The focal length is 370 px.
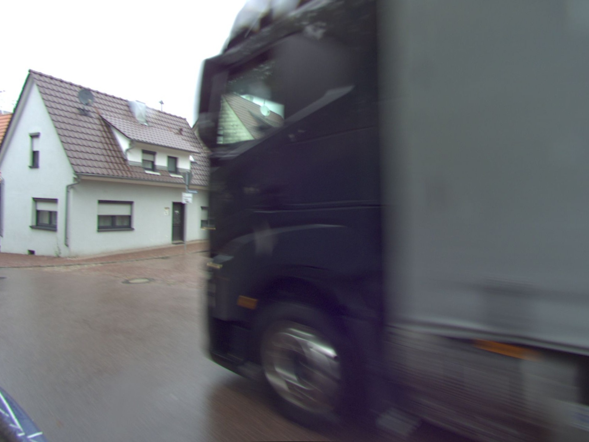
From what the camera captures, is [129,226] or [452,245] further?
[129,226]

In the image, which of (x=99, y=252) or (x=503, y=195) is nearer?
(x=503, y=195)

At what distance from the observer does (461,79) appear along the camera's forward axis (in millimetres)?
1845

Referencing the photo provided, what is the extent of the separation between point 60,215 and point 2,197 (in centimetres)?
438

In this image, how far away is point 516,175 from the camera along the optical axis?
163 cm

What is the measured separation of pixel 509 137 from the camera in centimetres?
166

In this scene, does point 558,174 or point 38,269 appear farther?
point 38,269

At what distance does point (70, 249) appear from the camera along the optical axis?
1378 cm

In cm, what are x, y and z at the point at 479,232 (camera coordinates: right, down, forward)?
(92, 5, 181)

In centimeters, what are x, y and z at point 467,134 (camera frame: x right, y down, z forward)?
(86, -42, 182)

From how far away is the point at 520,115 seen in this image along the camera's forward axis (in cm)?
163

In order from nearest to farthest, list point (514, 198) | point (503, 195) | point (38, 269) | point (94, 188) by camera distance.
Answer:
1. point (514, 198)
2. point (503, 195)
3. point (38, 269)
4. point (94, 188)

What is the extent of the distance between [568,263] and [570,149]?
45 cm

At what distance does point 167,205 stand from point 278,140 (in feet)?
52.1

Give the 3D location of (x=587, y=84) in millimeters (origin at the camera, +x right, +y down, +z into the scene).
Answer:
(1162, -527, 1450)

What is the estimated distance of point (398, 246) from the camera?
2074 millimetres

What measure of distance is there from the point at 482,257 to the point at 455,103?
757 mm

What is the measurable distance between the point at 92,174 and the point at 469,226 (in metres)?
14.7

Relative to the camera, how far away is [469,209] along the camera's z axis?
70.9 inches

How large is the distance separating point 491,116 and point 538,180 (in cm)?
39

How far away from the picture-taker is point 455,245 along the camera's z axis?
186 cm

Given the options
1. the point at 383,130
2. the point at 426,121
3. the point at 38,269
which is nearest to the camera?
the point at 426,121

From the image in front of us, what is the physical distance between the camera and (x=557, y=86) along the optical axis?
1511 mm
